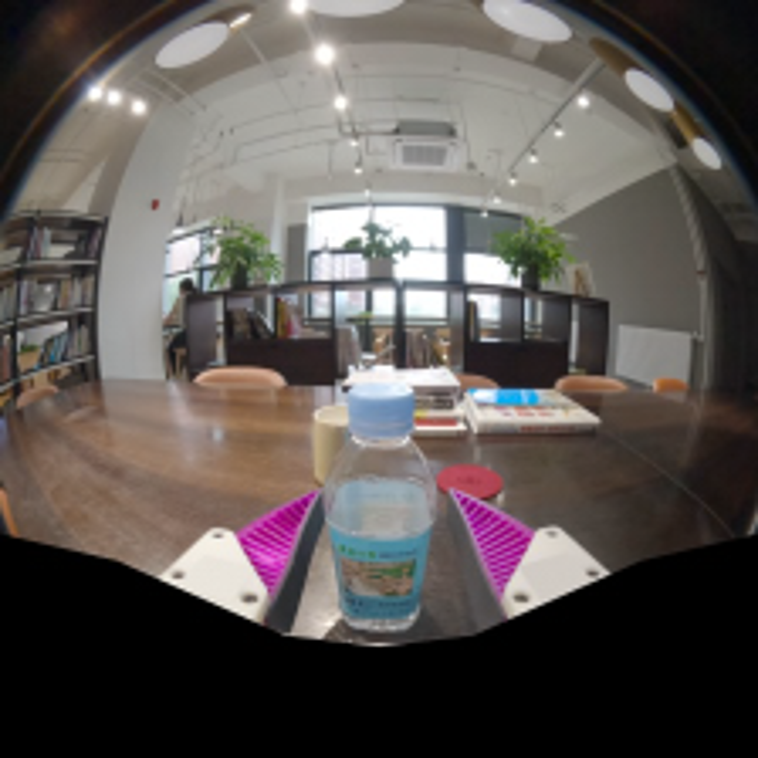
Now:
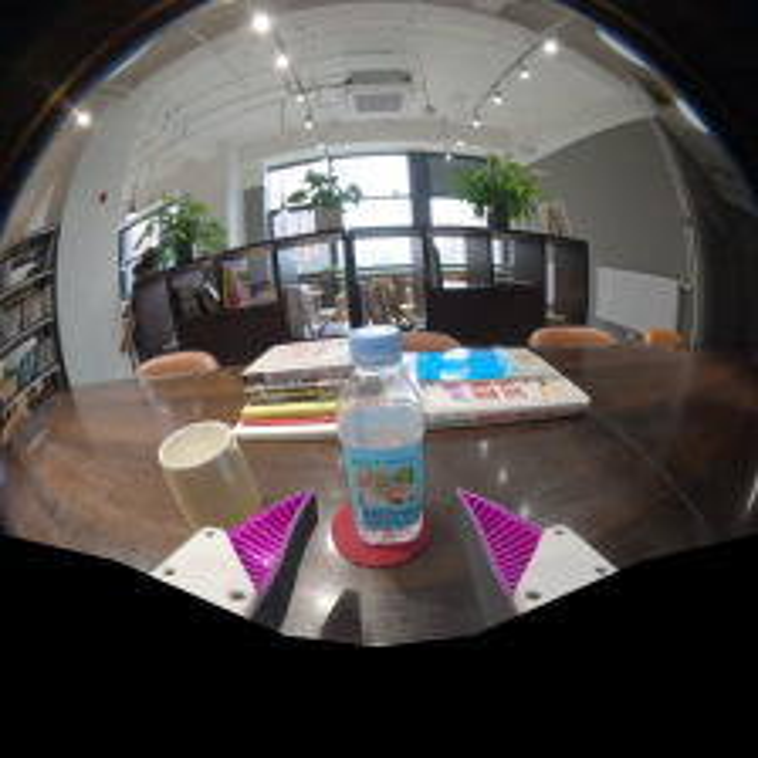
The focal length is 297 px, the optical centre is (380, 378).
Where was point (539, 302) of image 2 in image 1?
[563, 358]
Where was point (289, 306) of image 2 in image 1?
[339, 344]
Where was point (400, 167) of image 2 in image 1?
[439, 220]
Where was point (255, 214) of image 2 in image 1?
[296, 252]
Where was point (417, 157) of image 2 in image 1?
[455, 211]
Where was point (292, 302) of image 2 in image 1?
[342, 341]
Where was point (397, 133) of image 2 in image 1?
[438, 186]
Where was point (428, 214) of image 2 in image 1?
[462, 269]
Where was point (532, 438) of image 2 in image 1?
[559, 443]
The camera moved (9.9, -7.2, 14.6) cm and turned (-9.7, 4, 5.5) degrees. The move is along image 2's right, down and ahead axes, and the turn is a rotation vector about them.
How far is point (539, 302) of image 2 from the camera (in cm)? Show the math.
In image 1: (563, 358)
Lens distortion: too large to triangulate
Depth by eye ≈ 152.0 cm
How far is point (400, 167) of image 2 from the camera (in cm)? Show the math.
In image 1: (439, 220)
Lens distortion: too large to triangulate
Depth by eye ≈ 502.2 cm
